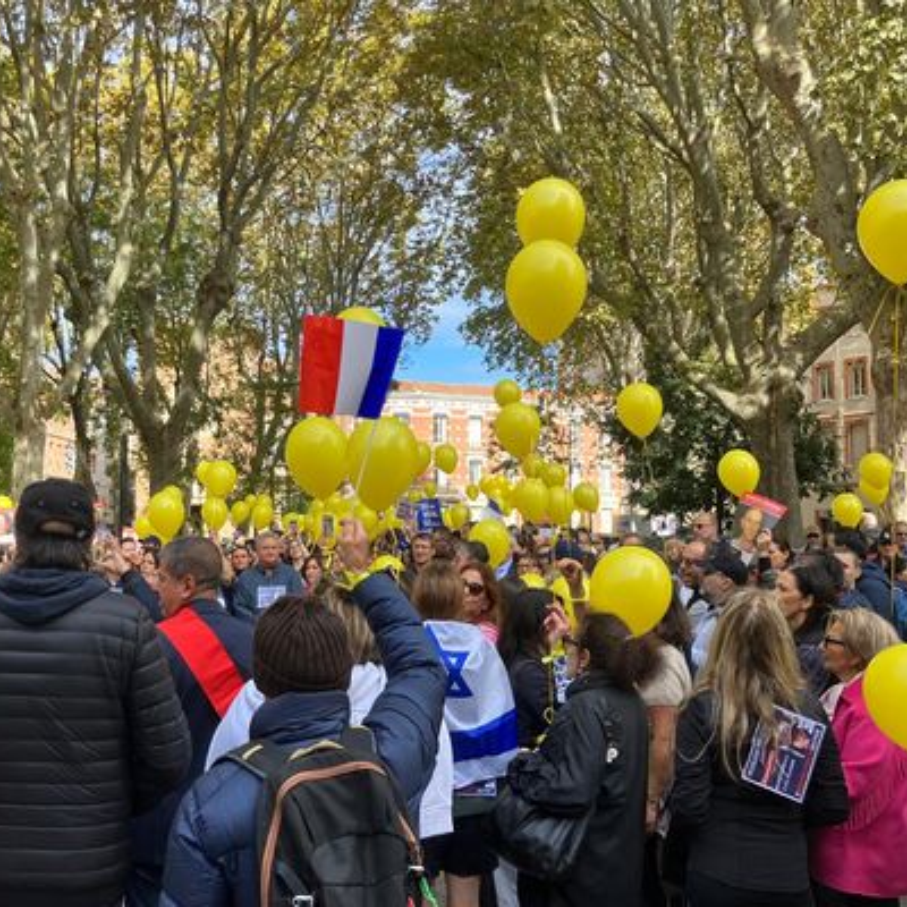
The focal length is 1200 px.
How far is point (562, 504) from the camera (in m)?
8.977
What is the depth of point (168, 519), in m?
9.125
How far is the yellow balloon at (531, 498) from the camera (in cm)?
894.5
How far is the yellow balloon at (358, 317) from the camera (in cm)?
560.2
